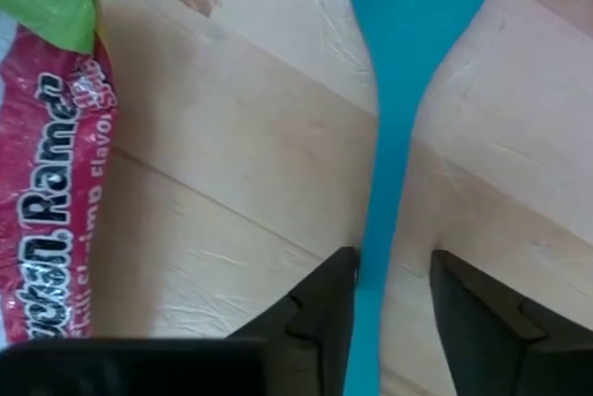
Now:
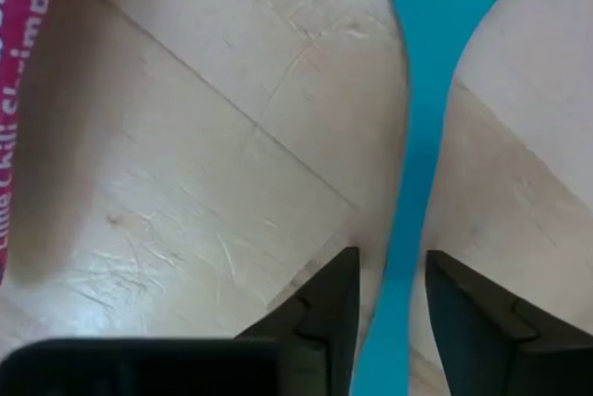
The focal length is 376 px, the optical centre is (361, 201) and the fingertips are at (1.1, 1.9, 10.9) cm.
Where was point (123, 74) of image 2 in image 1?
[163, 217]
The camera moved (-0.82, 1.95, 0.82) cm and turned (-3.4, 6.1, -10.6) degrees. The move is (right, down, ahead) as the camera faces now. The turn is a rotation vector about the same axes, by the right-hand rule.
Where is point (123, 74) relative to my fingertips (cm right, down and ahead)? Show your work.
Same point in image 1: (163, 217)
Lens distortion: small
Without the rotation = (163, 217) rotated by (3.4, -6.1, 10.6) degrees = (111, 152)
Parallax in y = 152 - 74 = 78 px
Pixels from centre = 152 - 201 = -49 px
Depth = (focal length · move down - pixels from centre · move ahead) / parallax = (376 · 1.95 - (-49) · 0.82) / 78 = (733.2 - (-40.18)) / 78 = 773.38 / 78 = 9.9 cm
Right of the camera = (x - centre x) · depth / focal length = (123 - 361) · 9.9 / 376 = -6.3 cm
Down from the camera = (y - centre y) · depth / focal length = (74 - 201) · 9.9 / 376 = -3.3 cm
Offset = (right, down, depth) - fingertips = (-6.3, -3.3, 9.9) - (1.1, 1.9, 10.9) = (-7.4, -5.2, -1.0) cm
Is that point where the fingertips would close? no
